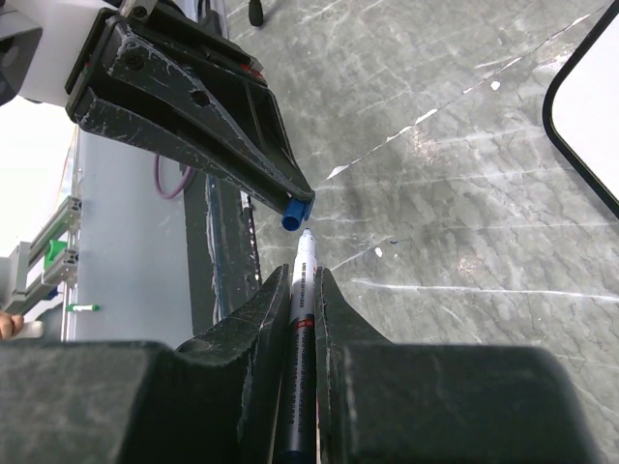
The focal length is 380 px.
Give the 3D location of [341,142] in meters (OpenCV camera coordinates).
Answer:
(0.022, -0.079, 0.342)

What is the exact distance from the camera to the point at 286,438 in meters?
0.085

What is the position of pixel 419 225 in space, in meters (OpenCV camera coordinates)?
(0.074, -0.003, 0.276)

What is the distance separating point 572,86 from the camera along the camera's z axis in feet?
0.646

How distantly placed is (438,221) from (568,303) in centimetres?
9.2

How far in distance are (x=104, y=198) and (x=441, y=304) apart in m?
0.662

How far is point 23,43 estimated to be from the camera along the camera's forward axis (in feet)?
0.520

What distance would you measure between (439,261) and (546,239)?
66mm

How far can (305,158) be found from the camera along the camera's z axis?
1.212ft

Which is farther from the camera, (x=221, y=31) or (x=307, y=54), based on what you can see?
(x=221, y=31)

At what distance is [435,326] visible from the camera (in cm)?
25.3

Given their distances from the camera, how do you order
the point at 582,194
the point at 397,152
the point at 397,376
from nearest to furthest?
1. the point at 397,376
2. the point at 582,194
3. the point at 397,152

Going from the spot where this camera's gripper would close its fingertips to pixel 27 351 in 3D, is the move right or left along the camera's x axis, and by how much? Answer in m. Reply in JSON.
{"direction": "left", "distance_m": 0.021}

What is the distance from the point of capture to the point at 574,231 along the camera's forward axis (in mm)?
212

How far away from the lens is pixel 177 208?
1.673ft

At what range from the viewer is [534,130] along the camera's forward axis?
23.6 centimetres

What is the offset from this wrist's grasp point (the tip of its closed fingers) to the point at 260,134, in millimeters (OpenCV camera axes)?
(-27, -73, 69)

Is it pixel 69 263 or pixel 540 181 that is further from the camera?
pixel 69 263

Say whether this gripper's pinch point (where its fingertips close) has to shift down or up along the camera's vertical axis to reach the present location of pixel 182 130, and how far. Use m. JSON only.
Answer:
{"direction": "up", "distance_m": 0.072}

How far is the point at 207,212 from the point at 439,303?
30.3 centimetres

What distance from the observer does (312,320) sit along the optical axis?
119mm

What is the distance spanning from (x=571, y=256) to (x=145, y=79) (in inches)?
9.50

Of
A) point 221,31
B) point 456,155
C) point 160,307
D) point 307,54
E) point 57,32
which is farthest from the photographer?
point 221,31

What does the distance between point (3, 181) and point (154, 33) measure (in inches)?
56.94

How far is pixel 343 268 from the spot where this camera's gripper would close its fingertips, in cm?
16.6

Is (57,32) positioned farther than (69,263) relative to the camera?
No

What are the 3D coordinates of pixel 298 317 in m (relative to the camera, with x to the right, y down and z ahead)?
(-0.006, 0.028, 0.120)
